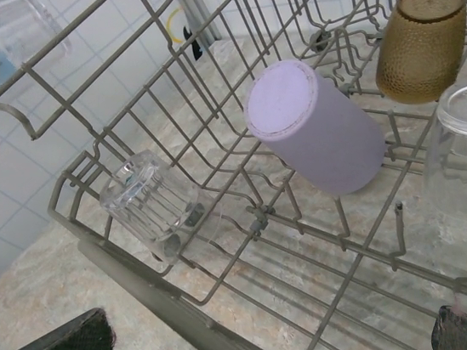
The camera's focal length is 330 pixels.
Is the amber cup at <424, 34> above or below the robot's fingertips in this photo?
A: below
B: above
B
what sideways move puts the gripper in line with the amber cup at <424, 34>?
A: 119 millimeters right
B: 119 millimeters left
A
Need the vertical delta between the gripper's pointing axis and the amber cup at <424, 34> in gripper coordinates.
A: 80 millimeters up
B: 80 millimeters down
A
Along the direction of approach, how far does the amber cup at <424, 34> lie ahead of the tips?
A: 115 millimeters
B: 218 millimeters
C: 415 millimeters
B
